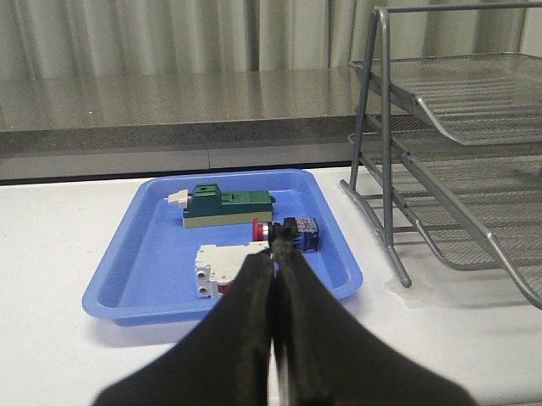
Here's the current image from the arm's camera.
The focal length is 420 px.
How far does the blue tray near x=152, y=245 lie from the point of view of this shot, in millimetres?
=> 532 millimeters
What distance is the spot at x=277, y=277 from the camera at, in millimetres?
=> 111 millimeters
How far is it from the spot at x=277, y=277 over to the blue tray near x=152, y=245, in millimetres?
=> 448 millimeters
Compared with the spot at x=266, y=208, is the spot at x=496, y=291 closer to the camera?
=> yes
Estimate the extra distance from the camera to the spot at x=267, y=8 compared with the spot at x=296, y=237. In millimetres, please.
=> 736 millimeters
